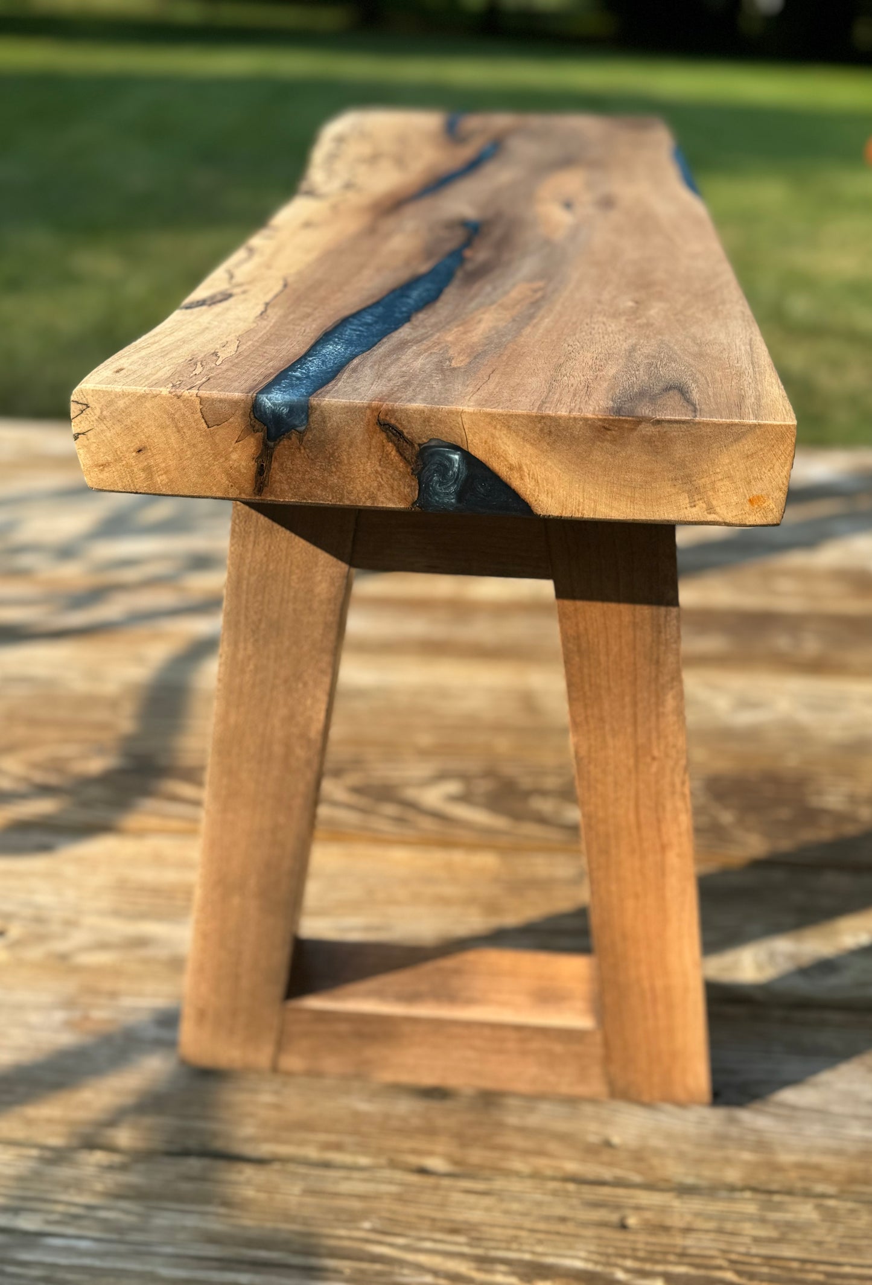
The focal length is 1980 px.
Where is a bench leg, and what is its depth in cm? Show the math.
Position in the image: (636, 800)
Edges: (610, 527), (662, 1098)
Size in the image = √((662 − 610)² + (1098 − 527)²) = 573 px
Physical size ≈ 34.4 cm
Depth = focal length × physical size ÷ size in the image = 1980 × 34.4 ÷ 573 = 118.9 cm
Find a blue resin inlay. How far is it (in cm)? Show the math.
Position in the image: (349, 344)
Edges: (259, 422), (478, 229)
Size in the image = √((478 − 259)² + (422 − 229)²) = 292 px
Physical size ≈ 15.7 cm
Depth = focal length × physical size ÷ size in the image = 1980 × 15.7 ÷ 292 = 106.5 cm
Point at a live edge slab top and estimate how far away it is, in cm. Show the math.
Position in the image: (463, 337)
Edges: (77, 389), (750, 316)
Size in the image = √((750 − 77)² + (389 − 316)²) = 677 px
Physical size ≈ 36.6 cm
Depth = focal length × physical size ÷ size in the image = 1980 × 36.6 ÷ 677 = 107.0 cm
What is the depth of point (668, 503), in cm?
99.8
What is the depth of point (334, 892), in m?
1.493
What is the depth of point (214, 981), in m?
1.281
